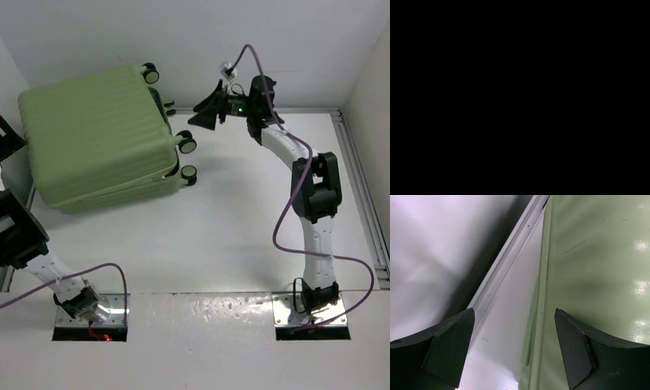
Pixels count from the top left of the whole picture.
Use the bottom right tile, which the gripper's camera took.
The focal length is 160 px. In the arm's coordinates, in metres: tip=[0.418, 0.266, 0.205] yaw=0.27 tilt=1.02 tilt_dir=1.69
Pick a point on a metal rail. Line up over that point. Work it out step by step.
Metal rail: at (508, 264)
Going straight down, the gripper lands at: (496, 312)
Offset right in the picture ≈ 0.025 m
Offset up in the picture ≈ 0.107 m
Picture right, in the arm's axes = (cos(yaw), sin(yaw)) = (cos(0.27), sin(0.27)) = (0.964, 0.267)
Picture up, in the arm's axes = (-sin(yaw), cos(yaw)) = (-0.267, 0.964)
Move = offset right × picture right + offset up × picture up = 0.025 × (0.964, 0.267) + 0.107 × (-0.267, 0.964) = (-0.004, 0.110) m
Target = tip + move = (0.418, 0.266) + (-0.004, 0.110) = (0.414, 0.376) m
Length of the move = √((-0.004)² + 0.110²) = 0.110 m
Lined up to begin with (within 0.02 m)? 0.110 ≥ 0.02, so no
